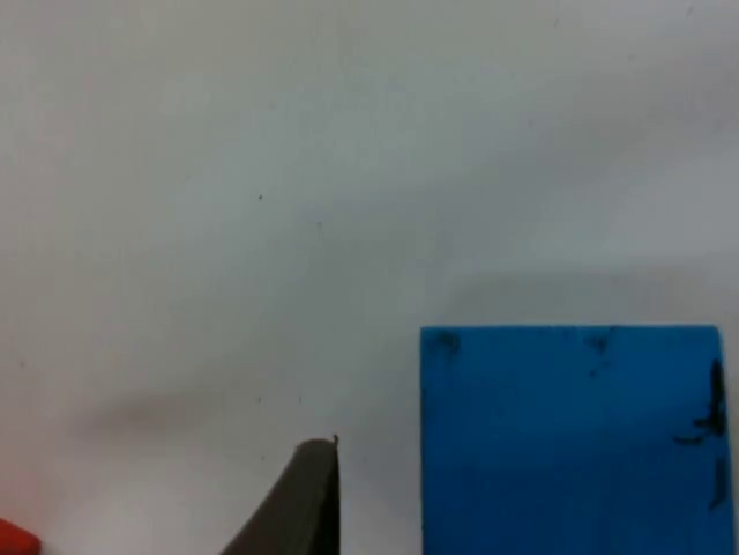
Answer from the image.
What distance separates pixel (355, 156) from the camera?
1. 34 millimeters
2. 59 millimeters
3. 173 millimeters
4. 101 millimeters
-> 3. 173 millimeters
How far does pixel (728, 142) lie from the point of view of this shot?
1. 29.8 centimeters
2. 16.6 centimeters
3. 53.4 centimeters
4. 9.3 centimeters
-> 2. 16.6 centimeters
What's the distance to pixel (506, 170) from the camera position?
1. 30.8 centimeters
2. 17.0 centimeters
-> 2. 17.0 centimeters
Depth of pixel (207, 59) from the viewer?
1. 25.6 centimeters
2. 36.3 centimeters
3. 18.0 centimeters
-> 3. 18.0 centimeters
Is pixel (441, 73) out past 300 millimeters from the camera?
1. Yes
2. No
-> 2. No
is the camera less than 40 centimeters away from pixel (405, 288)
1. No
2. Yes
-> 2. Yes
